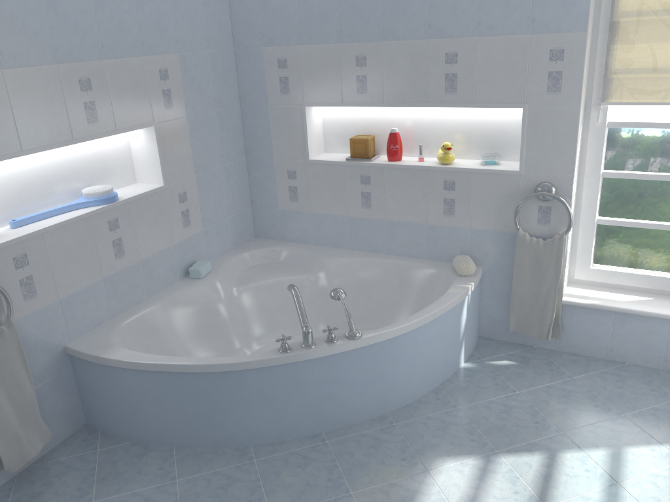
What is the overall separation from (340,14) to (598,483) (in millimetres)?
2567

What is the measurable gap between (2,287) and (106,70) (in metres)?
1.10

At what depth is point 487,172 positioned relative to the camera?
307 cm

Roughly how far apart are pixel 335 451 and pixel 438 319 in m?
0.79

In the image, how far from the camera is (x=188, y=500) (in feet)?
7.67

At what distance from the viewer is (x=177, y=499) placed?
2.34 metres

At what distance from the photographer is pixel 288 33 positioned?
3315mm

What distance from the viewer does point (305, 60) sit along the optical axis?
10.9 feet

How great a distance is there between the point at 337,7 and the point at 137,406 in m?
2.27

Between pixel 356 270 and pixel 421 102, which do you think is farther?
pixel 356 270

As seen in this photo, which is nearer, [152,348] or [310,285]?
[152,348]

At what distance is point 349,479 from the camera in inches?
94.4

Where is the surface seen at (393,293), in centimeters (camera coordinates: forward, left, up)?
(342, -35, -25)

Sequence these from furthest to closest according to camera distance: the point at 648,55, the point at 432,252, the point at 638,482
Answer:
the point at 432,252 > the point at 648,55 > the point at 638,482

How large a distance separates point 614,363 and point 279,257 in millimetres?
2033

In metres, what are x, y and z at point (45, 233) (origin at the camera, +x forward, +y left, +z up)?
(2.52, 1.26, 0.08)

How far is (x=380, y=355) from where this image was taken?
105 inches

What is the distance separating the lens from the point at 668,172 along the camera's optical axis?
286 cm

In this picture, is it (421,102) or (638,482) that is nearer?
(638,482)

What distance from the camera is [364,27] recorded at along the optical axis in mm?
3100

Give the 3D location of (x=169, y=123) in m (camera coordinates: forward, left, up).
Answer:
(3.11, 0.89, 0.68)

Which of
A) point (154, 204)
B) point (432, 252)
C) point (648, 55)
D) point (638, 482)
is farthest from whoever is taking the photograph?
point (432, 252)

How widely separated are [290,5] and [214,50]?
51 centimetres
